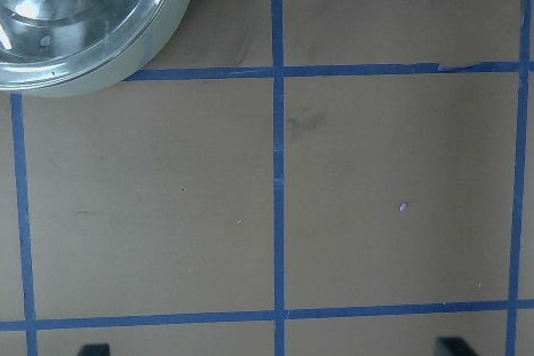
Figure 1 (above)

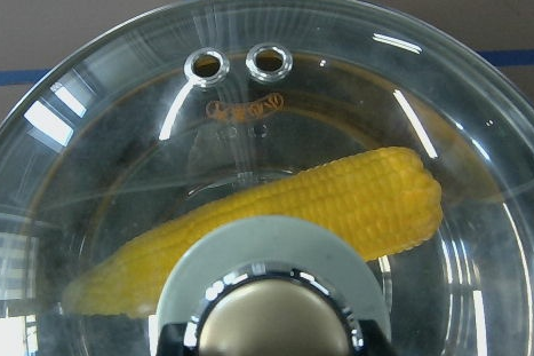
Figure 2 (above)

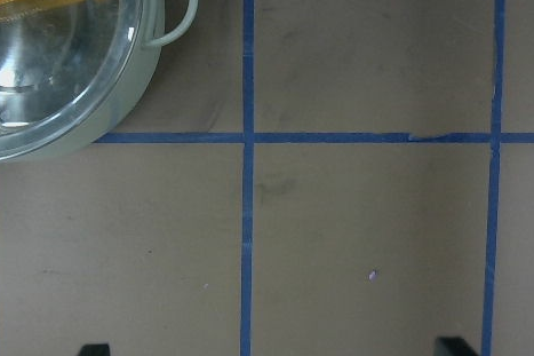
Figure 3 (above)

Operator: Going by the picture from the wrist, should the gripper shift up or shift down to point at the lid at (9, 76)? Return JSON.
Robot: {"result": "up"}
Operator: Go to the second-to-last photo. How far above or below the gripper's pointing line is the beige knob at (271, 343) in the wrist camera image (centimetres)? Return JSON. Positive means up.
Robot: {"up_cm": 1.3}
